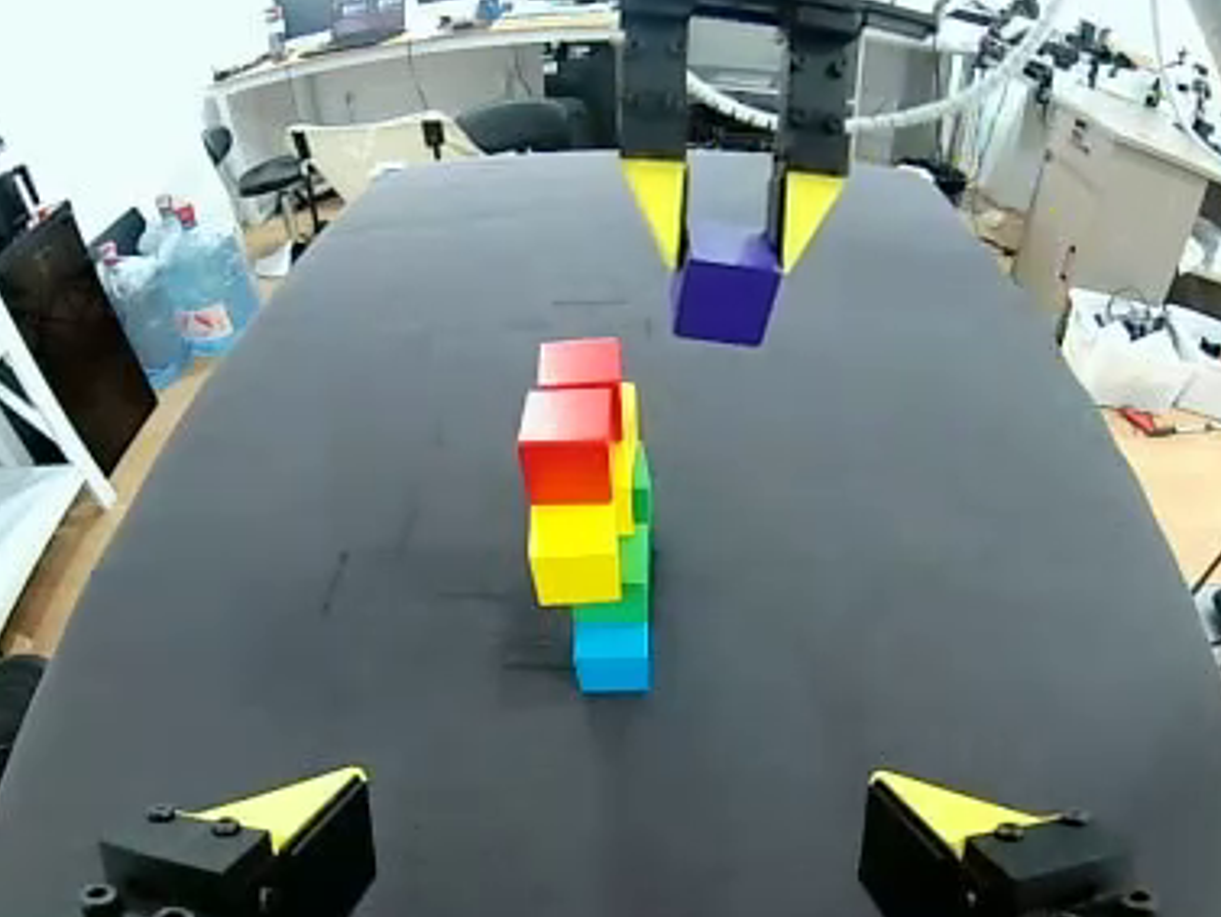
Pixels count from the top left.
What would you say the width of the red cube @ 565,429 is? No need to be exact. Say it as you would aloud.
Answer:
Three centimetres
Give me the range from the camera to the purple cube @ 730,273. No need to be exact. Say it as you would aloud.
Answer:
Twenty centimetres
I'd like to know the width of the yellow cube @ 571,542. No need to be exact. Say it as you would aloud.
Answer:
Three centimetres
